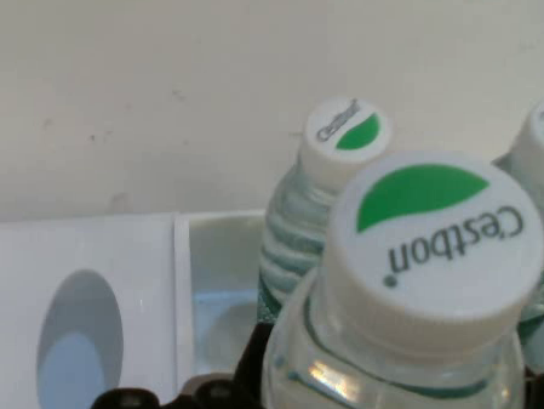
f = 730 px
Q1. How far away from the viewer does the point at (41, 210) sit (m)?
A1. Roughly 0.477 metres.

Q2. How far away from the viewer does the point at (58, 323) sit (m)?
A2. Roughly 0.369 metres.

Q3. How far away from the viewer does the point at (35, 262) sit (m)?
A3. Roughly 0.360 metres.

Q4. How far away from the viewer does the point at (465, 56) sit (m)?
A4. Roughly 0.576 metres.

Q5. How far away from the viewer does the point at (22, 317) sit (m)?
A5. Roughly 0.342 metres.

Q6. How far away from the viewer does the point at (199, 246) sit (m)?
A6. Roughly 0.395 metres.

